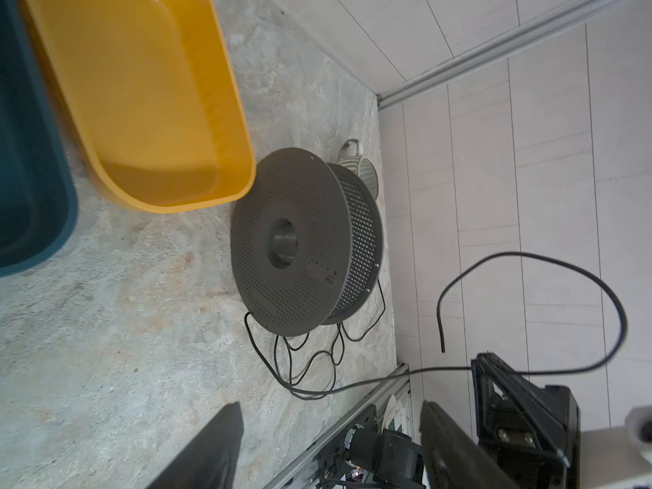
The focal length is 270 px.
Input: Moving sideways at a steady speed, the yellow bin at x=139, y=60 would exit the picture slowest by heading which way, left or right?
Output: right
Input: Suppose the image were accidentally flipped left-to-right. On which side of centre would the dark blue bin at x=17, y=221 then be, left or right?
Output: right
